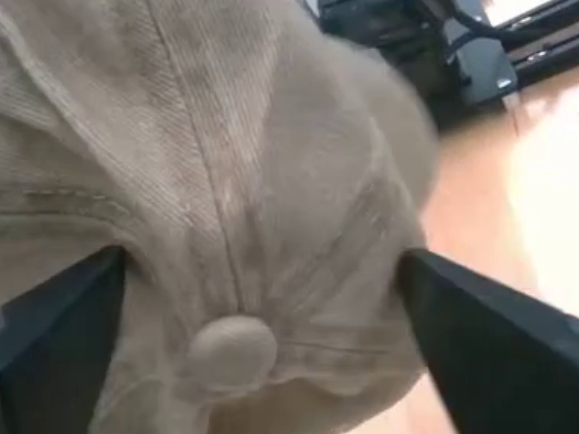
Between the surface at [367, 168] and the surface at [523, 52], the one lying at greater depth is the surface at [523, 52].
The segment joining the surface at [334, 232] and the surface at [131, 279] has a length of 1.7 inches.
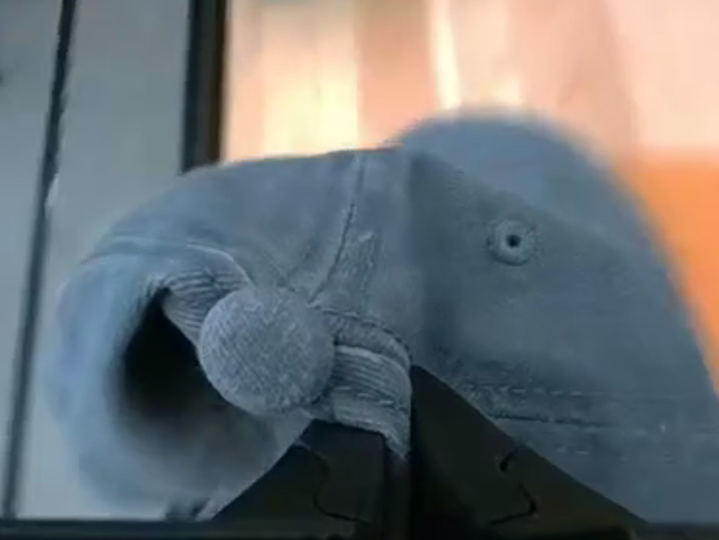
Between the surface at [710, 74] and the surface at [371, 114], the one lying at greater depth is the surface at [371, 114].
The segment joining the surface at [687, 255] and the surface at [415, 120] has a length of 6.3 inches.
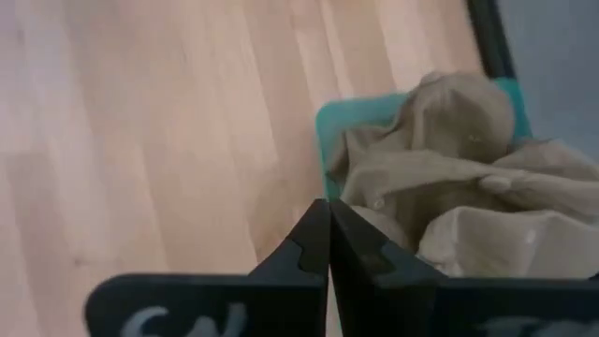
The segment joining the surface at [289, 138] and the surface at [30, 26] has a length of 11.8 inches.
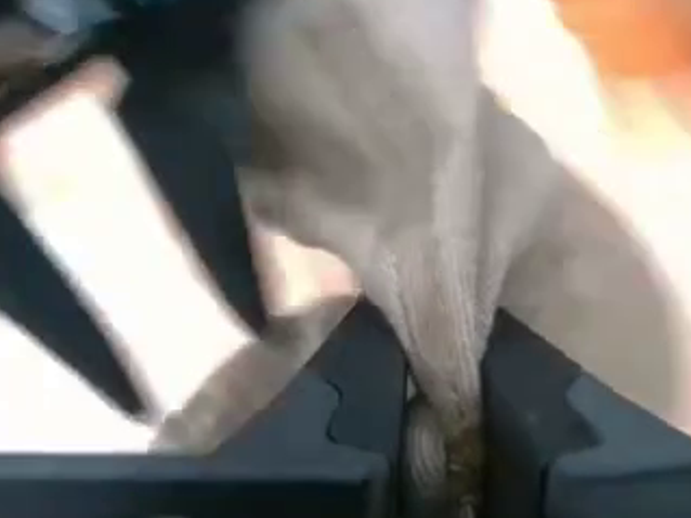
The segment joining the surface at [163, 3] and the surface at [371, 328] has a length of 3.4 inches.
